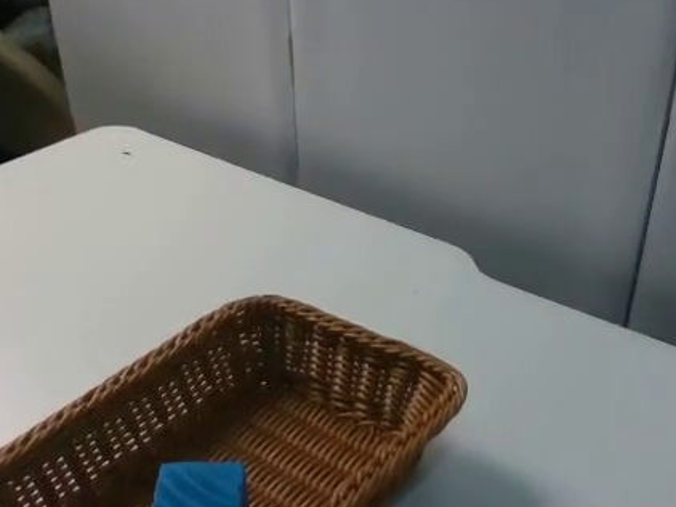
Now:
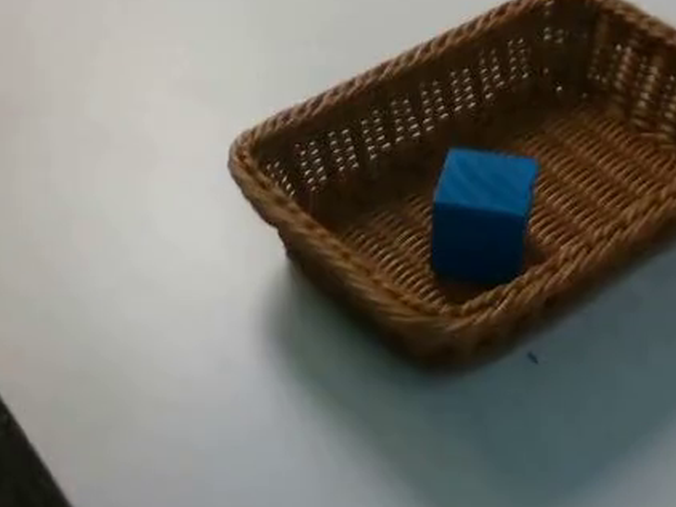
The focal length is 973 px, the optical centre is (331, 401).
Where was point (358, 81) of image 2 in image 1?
[67, 410]
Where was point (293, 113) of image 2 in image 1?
[2, 453]
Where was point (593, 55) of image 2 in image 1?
[287, 351]
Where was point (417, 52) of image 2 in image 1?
[122, 374]
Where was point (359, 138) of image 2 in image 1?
[76, 463]
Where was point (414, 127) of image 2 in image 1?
[131, 442]
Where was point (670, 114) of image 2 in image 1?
[361, 394]
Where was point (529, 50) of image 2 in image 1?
[229, 355]
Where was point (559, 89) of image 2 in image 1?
[264, 383]
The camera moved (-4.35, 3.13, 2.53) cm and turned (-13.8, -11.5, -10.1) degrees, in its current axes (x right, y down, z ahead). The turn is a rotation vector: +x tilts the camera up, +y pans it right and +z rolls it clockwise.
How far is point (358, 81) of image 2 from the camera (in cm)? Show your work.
Same point in image 1: (67, 410)
Lens distortion: small
Corrected for the turn = (67, 410) rotated by (13.8, 11.5, 10.1) degrees = (287, 146)
Parallax in x = 287 - 358 = -71 px
Pixels from centre = 287 - 331 = -44 px
Depth = (focal length * move right - pixels from centre * move ahead) / parallax = (973 * (-4.35) - (-44) * 2.53) / (-71) = (-4232.55 - (-111.32)) / (-71) = -4121.23 / (-71) = 58.0 cm
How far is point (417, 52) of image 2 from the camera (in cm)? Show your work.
Same point in image 1: (122, 374)
Lens distortion: small
Corrected for the turn = (122, 374) rotated by (13.8, 11.5, 10.1) degrees = (345, 117)
Parallax in x = 345 - 417 = -72 px
Pixels from centre = 345 - 331 = 14 px
Depth = (focal length * move right - pixels from centre * move ahead) / parallax = (973 * (-4.35) - 14 * 2.53) / (-72) = (-4232.55 - 35.42) / (-72) = -4267.97 / (-72) = 59.3 cm
